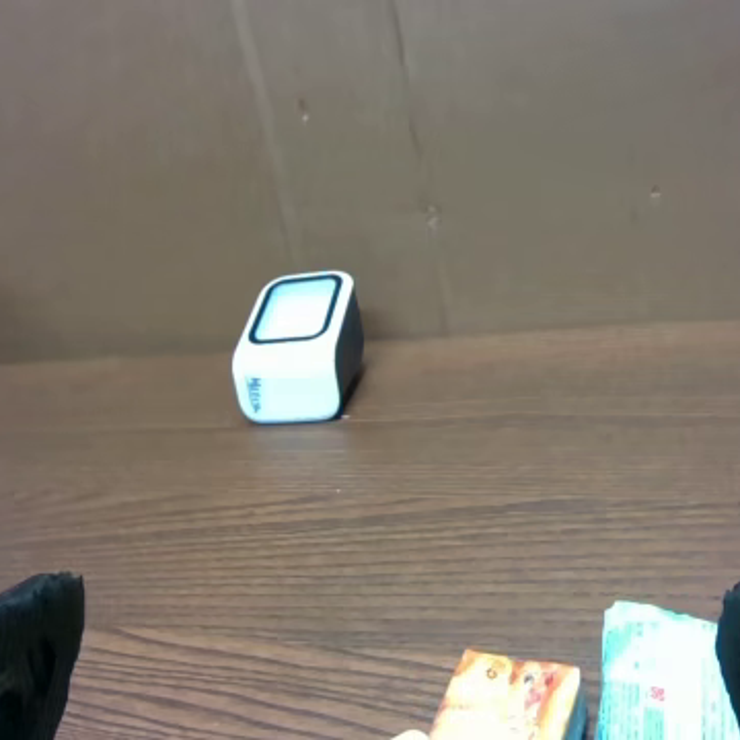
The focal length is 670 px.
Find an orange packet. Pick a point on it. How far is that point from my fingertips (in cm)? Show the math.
Where the fingertips would meet: at (401, 612), depth ≈ 9.5 cm
Orange packet: at (512, 699), depth ≈ 25.7 cm
Forward = object depth − fingertip depth = 25.7 − 9.5 = 16.2 cm
Right of the fingertips ≈ 4.3 cm
Down from the fingertips ≈ 9.4 cm
Total distance = √(forward² + right² + down²) = √(16.2² + 4.3² + 9.4²) = 19.2 cm
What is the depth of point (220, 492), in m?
0.478
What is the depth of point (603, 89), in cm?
52.7
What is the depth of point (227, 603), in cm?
37.3
